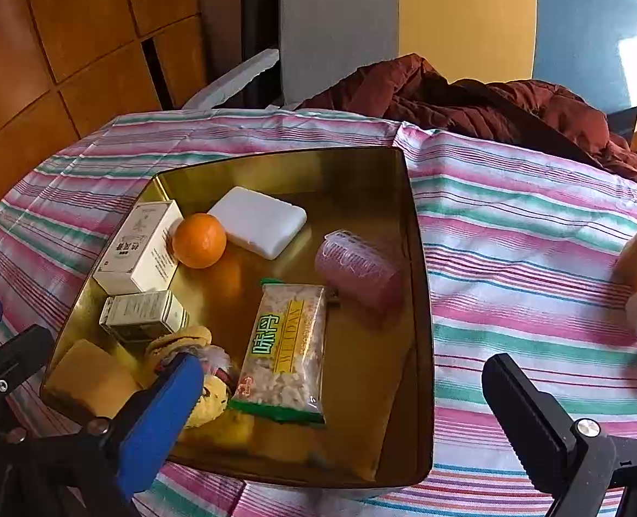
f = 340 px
depth at the spot at (372,457) (m): 0.18
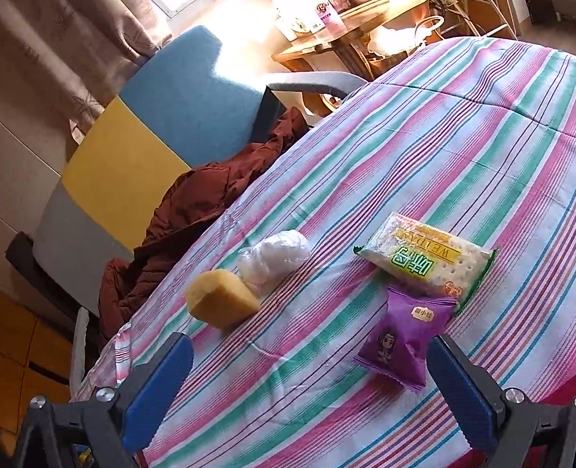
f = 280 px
depth at the spot at (113,106) (m): 0.76
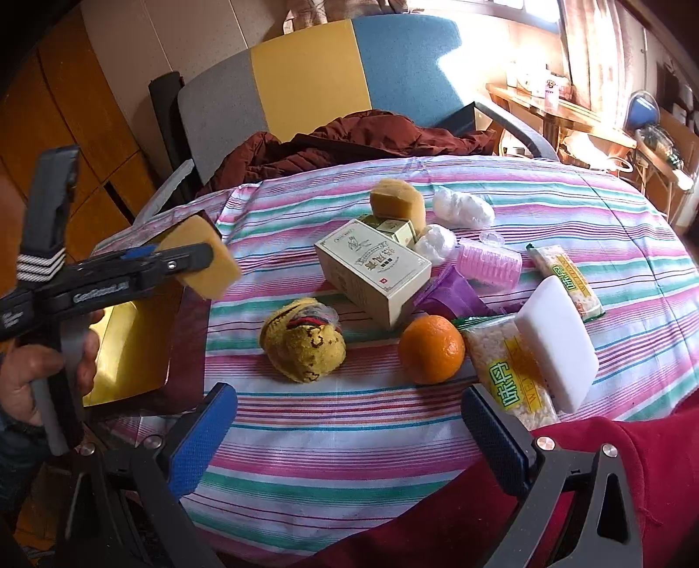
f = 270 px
depth at the spot at (233,430) (m): 0.20
